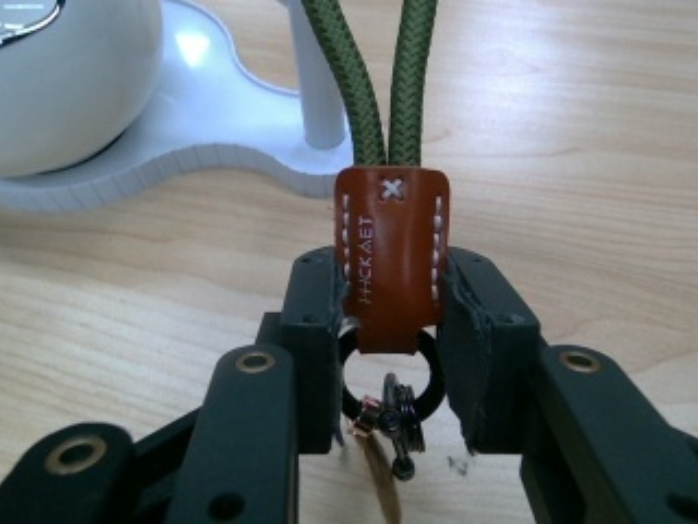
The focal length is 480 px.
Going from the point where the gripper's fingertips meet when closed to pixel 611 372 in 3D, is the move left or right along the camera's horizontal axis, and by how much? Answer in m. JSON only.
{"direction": "right", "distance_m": 0.029}

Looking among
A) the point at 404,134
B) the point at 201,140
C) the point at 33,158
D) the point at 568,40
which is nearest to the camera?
the point at 404,134

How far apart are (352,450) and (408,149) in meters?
0.12

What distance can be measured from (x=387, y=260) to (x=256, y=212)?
0.475 feet

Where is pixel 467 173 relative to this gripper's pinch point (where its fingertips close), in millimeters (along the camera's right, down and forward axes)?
(50, -50, 123)

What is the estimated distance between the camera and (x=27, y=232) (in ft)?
0.74

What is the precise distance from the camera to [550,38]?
0.29 metres

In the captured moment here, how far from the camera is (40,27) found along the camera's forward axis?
159mm

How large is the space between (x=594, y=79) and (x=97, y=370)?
0.29 m

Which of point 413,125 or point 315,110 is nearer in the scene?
point 413,125

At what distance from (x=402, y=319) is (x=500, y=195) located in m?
0.15

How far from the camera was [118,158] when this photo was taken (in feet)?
0.75

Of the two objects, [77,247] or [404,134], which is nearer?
[404,134]

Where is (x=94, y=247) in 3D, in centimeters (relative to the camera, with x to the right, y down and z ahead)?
(-11.8, -0.7, 21.9)

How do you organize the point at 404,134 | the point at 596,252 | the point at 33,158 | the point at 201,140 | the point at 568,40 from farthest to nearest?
the point at 568,40, the point at 201,140, the point at 596,252, the point at 33,158, the point at 404,134

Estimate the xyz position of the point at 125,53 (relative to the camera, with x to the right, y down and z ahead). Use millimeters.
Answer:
(-89, -83, 187)

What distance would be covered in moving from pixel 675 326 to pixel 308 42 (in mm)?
185

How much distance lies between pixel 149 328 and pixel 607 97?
264 millimetres

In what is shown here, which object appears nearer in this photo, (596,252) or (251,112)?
(596,252)

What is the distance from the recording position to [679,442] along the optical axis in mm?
55

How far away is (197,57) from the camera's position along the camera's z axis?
0.886 feet

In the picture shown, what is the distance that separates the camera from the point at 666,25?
0.29 m

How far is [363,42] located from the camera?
29.4 centimetres

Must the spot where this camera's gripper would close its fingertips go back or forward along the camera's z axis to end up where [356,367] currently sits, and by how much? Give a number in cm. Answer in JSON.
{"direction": "forward", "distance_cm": 7.2}

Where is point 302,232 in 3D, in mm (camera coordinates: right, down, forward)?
(-22, -14, 220)

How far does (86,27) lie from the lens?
16.9 cm

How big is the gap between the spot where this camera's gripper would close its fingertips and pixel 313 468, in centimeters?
8.8
